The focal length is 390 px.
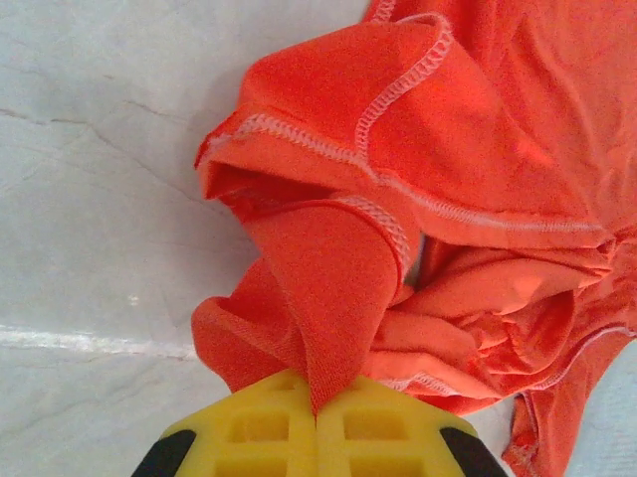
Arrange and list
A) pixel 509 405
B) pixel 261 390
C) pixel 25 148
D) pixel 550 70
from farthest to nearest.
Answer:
pixel 509 405 > pixel 550 70 > pixel 25 148 > pixel 261 390

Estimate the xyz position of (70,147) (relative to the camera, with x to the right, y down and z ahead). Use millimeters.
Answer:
(-83, -32, 132)

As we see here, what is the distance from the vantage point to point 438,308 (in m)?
0.20

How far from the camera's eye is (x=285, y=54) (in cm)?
13.7

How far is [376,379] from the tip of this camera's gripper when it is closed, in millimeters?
71

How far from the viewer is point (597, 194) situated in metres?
0.28

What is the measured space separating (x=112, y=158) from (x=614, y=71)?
1.014 ft

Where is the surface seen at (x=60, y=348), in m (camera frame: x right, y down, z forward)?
(-0.096, 0.041, 0.147)

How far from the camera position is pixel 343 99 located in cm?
14.5

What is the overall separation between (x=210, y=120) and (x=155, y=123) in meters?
0.02

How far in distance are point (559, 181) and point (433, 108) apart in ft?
0.39

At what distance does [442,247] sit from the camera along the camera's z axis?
0.21m

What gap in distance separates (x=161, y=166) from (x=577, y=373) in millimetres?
337

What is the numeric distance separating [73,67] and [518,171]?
0.684 ft

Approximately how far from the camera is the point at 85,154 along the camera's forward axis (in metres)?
0.14

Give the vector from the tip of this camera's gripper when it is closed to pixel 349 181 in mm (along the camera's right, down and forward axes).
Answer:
(13, -56, 50)

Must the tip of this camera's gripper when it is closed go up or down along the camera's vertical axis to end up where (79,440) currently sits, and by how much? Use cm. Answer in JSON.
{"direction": "down", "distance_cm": 4.8}

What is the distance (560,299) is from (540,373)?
0.05 metres

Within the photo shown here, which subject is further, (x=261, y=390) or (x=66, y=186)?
(x=66, y=186)

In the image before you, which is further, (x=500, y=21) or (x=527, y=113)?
(x=527, y=113)

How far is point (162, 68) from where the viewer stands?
0.14m

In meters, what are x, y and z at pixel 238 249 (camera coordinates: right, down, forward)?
(-0.032, 0.004, 0.170)

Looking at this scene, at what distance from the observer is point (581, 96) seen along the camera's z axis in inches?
9.77

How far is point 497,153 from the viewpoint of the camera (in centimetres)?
19.8

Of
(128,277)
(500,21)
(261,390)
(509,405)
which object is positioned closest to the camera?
(261,390)

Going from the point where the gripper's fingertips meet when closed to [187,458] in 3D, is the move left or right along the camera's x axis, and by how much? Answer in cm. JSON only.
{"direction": "left", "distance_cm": 1.9}
